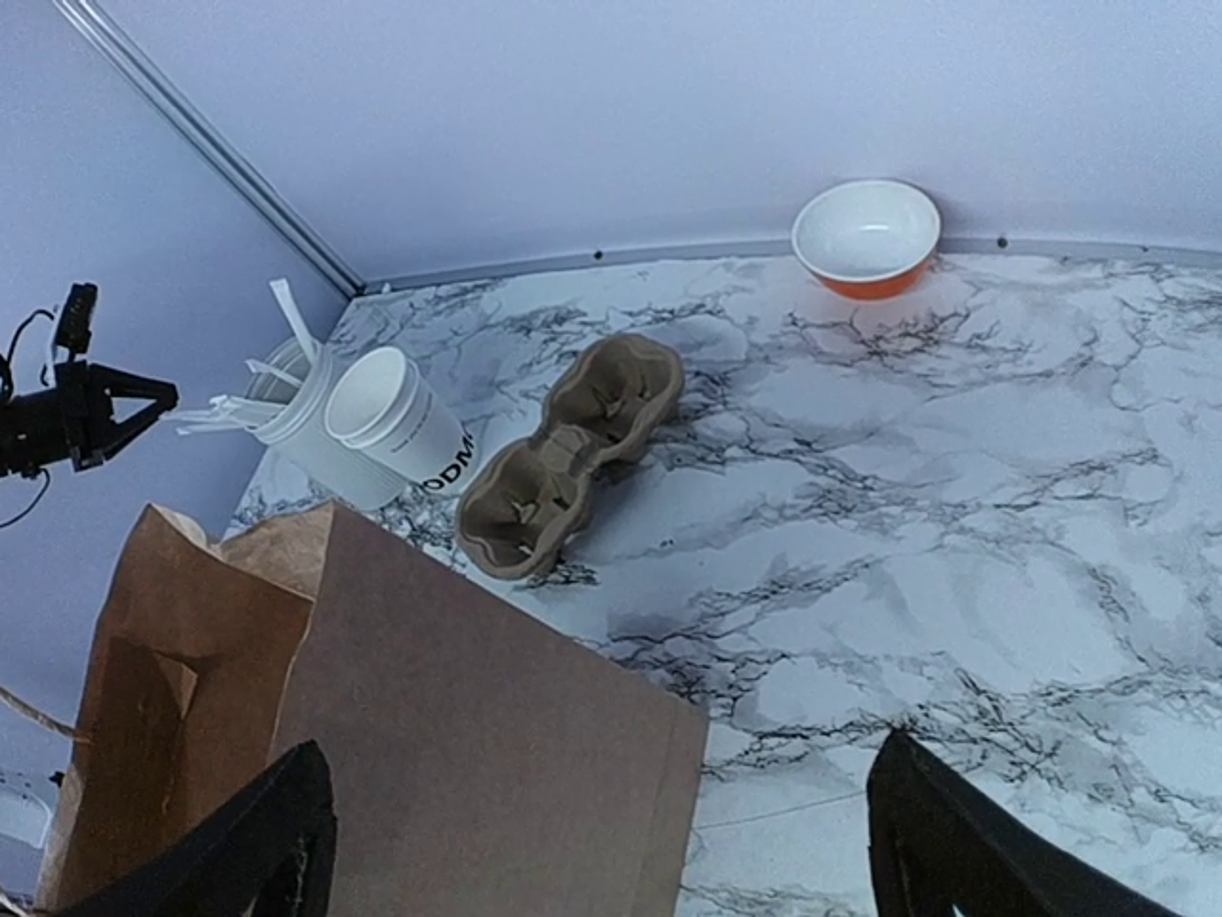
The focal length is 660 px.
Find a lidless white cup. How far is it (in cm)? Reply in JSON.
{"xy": [388, 415], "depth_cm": 49.1}
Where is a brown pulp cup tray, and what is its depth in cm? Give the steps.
Position in the image: (527, 501)
Opposite edges: (478, 566), (658, 344)
Span in the image = √((658 − 478)² + (566 − 344)²) = 286 px
Physical span ≈ 21.3 cm
Depth = focal length × physical span ÷ span in the image = 660 × 21.3 ÷ 286 = 49.2 cm
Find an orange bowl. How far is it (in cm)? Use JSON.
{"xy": [867, 234], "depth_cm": 48.5}
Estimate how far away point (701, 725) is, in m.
0.370
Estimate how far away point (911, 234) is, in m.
0.456
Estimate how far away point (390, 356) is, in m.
0.523
